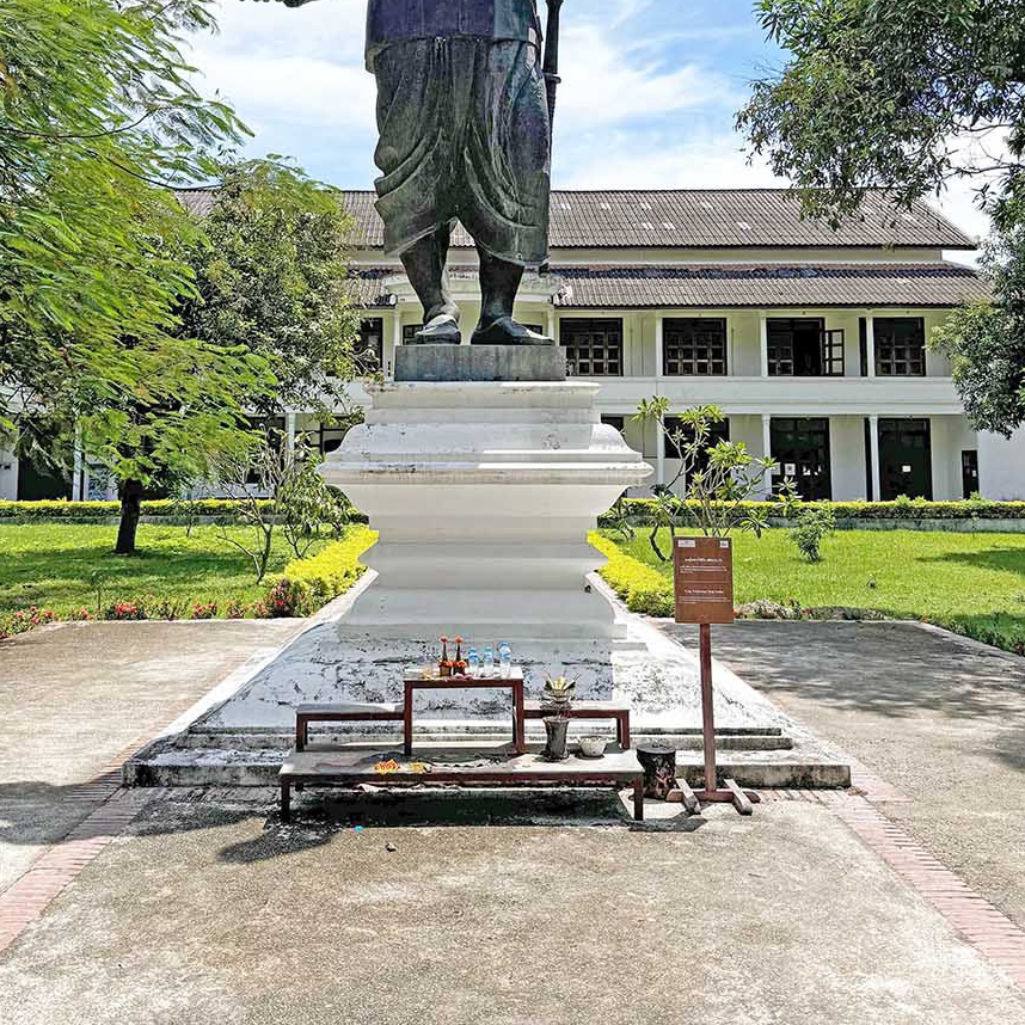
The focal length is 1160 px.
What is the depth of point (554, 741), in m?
4.242
